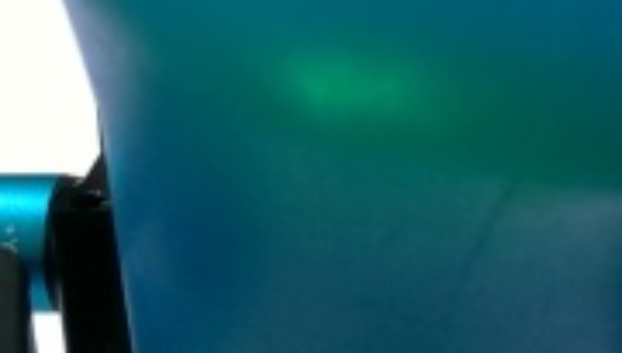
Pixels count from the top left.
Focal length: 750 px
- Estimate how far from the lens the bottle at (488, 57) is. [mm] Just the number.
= 42
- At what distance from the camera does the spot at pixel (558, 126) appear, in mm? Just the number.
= 44
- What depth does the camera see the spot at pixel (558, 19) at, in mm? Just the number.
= 41
